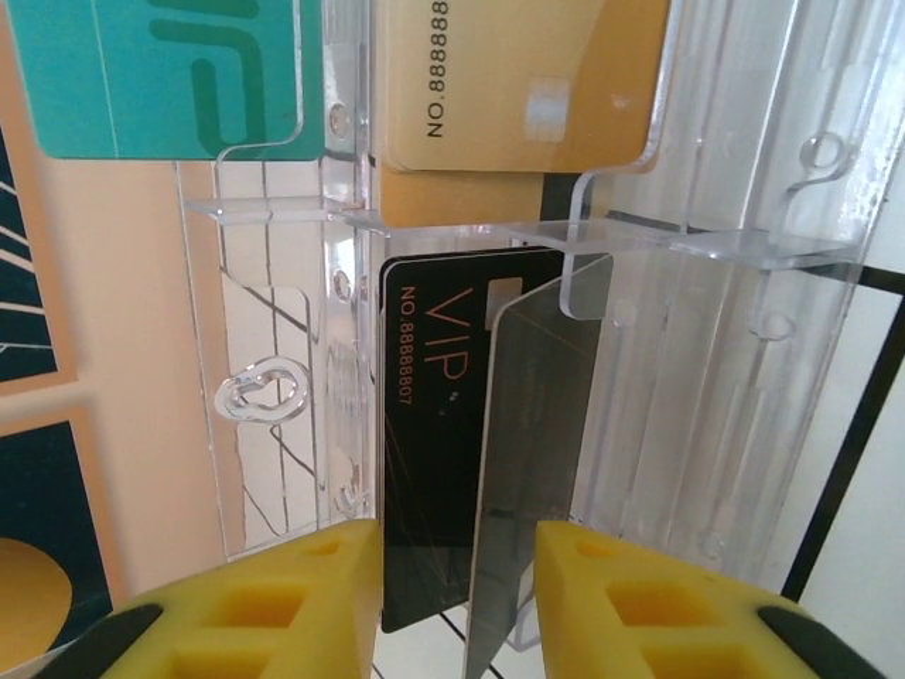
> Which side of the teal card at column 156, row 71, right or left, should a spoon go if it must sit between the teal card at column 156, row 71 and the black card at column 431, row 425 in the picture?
Right.
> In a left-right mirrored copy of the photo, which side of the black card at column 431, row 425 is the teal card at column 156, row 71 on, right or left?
Right.
